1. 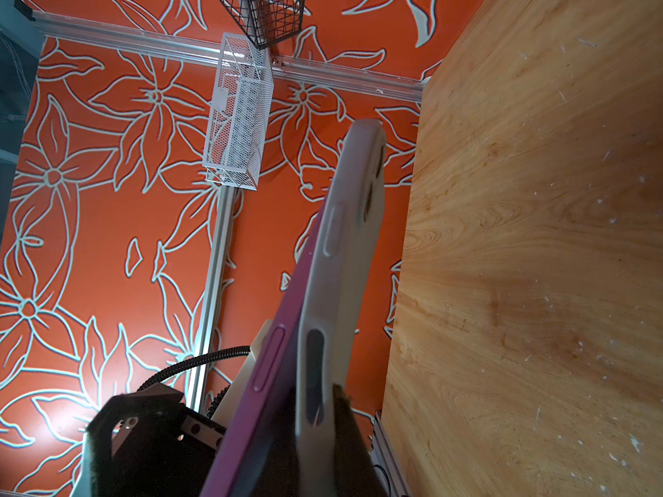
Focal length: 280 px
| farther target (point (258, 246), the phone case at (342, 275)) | point (258, 246) |
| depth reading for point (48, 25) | 61 cm |
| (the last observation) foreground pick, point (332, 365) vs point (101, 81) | point (332, 365) |
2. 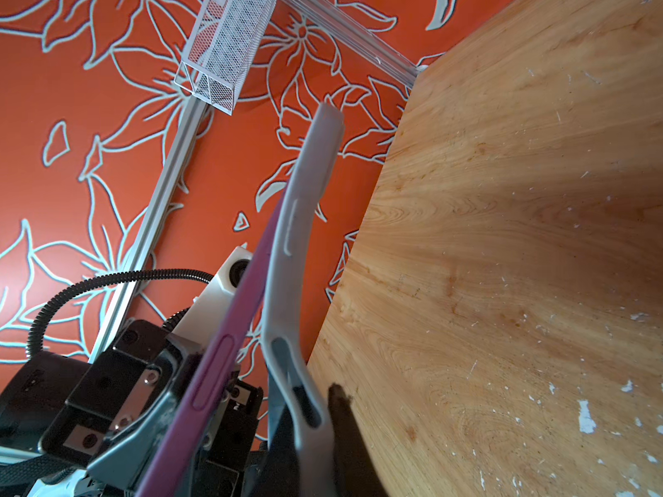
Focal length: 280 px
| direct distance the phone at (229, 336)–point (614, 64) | 40 cm |
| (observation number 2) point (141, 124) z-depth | 54 cm |
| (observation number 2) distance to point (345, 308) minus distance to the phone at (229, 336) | 48 cm |
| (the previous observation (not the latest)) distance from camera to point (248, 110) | 62 cm |
